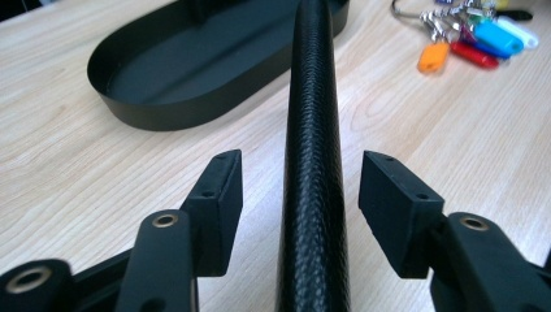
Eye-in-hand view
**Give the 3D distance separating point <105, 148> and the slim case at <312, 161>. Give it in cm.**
approximately 20.4 cm

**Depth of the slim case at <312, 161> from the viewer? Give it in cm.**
approximately 9.3 cm

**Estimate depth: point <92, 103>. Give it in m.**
approximately 0.266 m

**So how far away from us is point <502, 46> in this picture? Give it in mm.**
approximately 263 mm

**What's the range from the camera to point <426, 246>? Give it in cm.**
approximately 7.4 cm

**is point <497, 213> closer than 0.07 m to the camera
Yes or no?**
no

